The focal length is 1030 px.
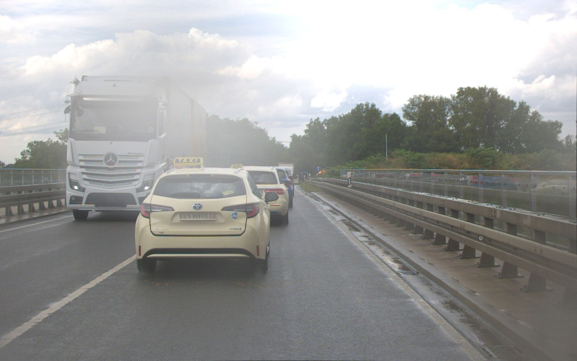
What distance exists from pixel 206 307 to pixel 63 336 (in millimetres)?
2164

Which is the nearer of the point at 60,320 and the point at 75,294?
the point at 60,320

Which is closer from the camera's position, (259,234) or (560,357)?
(560,357)

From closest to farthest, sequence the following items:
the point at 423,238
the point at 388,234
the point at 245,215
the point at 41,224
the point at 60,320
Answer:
the point at 60,320 → the point at 245,215 → the point at 423,238 → the point at 388,234 → the point at 41,224

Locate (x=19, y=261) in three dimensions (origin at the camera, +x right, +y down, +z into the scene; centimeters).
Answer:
(-404, 128, 1556)

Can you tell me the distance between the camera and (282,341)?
28.4ft

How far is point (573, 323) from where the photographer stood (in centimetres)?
897

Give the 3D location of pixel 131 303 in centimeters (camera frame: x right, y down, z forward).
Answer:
(-166, 135, 1101)

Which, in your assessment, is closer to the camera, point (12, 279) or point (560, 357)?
point (560, 357)

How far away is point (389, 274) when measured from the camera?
13.9 metres

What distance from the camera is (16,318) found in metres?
9.96

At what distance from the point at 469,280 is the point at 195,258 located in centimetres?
338

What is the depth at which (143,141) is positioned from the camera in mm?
28180

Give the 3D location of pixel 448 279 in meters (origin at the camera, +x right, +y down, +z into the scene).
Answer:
(2.00, 1.26, 12.71)

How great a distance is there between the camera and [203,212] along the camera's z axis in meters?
12.8

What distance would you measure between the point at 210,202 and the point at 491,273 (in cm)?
370

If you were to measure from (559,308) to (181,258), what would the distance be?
486 cm

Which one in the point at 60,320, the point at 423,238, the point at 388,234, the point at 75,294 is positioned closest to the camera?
the point at 60,320

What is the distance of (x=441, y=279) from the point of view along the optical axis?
509 inches

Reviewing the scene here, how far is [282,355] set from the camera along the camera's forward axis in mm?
7947

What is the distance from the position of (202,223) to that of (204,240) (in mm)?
230

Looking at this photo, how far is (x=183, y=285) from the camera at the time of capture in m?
12.6

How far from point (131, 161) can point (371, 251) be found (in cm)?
1439
